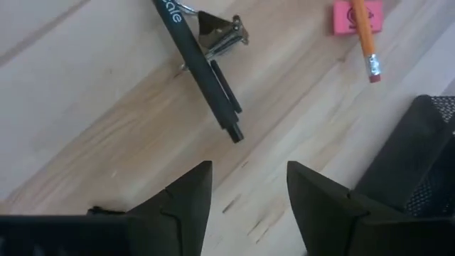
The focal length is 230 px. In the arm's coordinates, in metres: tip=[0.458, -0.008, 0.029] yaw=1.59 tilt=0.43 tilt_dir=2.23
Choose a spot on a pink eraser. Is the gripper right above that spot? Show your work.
Pink eraser: at (343, 19)
Where the gripper would land: (222, 151)
Offset right in the image ≈ 0.084 m
Offset up in the image ≈ 0.088 m
Image right, in the arm's axes = (cos(yaw), sin(yaw)) = (cos(1.59), sin(1.59)) = (-0.019, 1.000)
Image up, in the arm's axes = (-sin(yaw), cos(yaw)) = (-1.000, -0.019)
Move = offset right × image right + offset up × image up = 0.084 × (-0.019, 1.000) + 0.088 × (-1.000, -0.019) = (-0.090, 0.082) m
New position = tip + move = (0.458, -0.008) + (-0.090, 0.082) = (0.368, 0.074) m
Length of the move = √((-0.090)² + 0.082²) = 0.122 m
Lined up (within 0.02 m)? 0.122 ≥ 0.02, so no
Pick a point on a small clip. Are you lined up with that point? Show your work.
Small clip: at (221, 34)
Where the gripper would land: (222, 151)
Offset right in the image ≈ -0.012 m
Offset up in the image ≈ 0.063 m
Image right, in the arm's axes = (cos(yaw), sin(yaw)) = (cos(1.59), sin(1.59)) = (-0.019, 1.000)
Image up, in the arm's axes = (-sin(yaw), cos(yaw)) = (-1.000, -0.019)
Move = offset right × image right + offset up × image up = -0.012 × (-0.019, 1.000) + 0.063 × (-1.000, -0.019) = (-0.063, -0.013) m
New position = tip + move = (0.458, -0.008) + (-0.063, -0.013) = (0.395, -0.021) m
Length of the move = √((-0.063)² + (-0.013)²) = 0.064 m
Lined up (within 0.02 m)? 0.064 ≥ 0.02, so no
